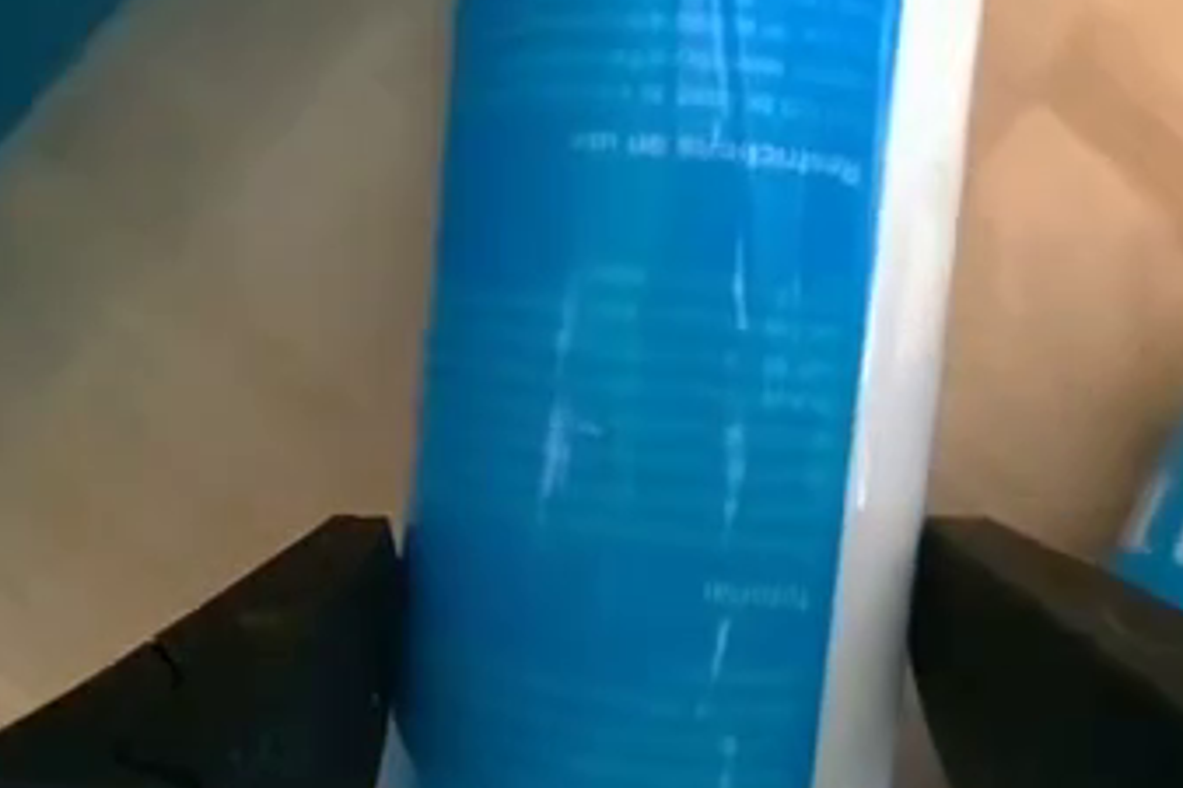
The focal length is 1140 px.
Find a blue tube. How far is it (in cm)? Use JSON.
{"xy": [694, 278], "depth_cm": 8.6}
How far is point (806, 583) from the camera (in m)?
0.089
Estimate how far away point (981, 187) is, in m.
0.124
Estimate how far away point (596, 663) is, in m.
0.088
